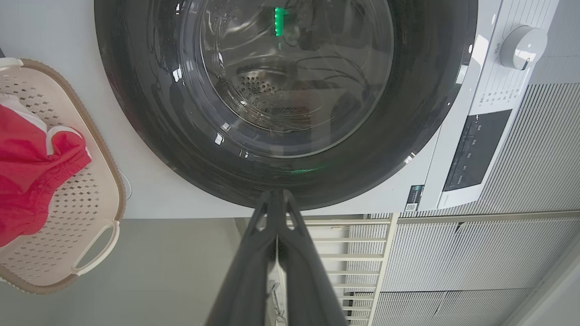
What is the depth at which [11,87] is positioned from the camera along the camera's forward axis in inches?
12.45

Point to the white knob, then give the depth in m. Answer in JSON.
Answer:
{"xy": [523, 47], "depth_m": 0.336}

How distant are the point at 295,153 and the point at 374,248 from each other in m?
1.626

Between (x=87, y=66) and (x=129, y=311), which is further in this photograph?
(x=129, y=311)

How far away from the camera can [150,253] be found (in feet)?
2.734

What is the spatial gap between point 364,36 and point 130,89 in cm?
36.3

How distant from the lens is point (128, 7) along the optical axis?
0.334 metres

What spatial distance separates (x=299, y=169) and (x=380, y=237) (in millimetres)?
1531

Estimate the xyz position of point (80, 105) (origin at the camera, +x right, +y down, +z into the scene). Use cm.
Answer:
(-34.9, -9.6, 38.8)

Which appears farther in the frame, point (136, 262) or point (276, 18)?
point (136, 262)

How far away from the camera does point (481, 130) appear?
1.316 ft

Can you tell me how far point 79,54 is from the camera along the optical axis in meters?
0.386

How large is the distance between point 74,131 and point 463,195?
685 millimetres

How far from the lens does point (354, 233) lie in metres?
1.807

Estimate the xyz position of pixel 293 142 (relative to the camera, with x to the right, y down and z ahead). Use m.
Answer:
(0.006, -0.039, 0.468)

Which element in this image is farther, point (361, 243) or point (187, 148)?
point (361, 243)

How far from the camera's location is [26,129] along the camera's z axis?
0.323 m

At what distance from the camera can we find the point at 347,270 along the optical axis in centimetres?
195.9
